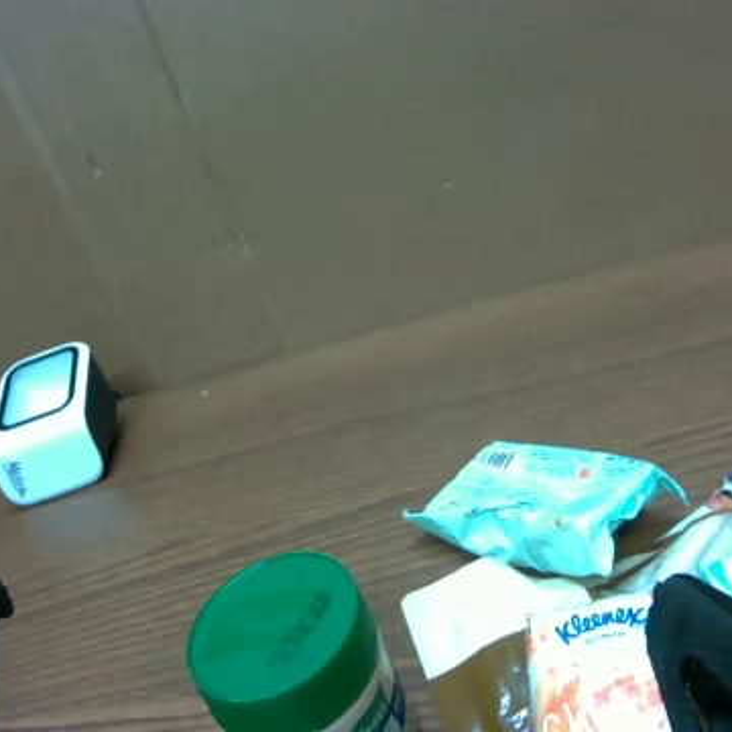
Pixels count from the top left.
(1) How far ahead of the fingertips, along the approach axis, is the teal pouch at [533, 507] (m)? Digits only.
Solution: 0.187
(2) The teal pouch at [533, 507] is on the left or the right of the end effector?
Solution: right
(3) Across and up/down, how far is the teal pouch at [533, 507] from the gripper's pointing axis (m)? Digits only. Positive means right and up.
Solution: [0.093, -0.122]
